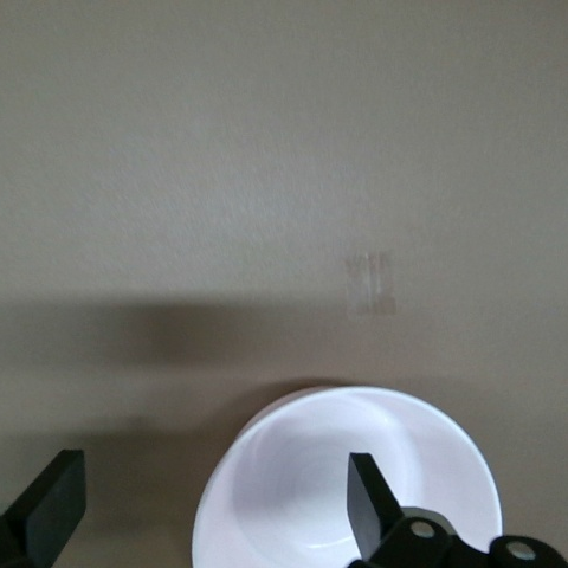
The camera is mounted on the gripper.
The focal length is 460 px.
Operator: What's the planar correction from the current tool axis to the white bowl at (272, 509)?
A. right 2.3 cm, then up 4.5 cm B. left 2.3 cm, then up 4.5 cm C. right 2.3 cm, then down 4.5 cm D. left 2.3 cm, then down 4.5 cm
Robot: C
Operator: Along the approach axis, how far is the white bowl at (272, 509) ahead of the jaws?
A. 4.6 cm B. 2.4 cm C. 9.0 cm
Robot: A
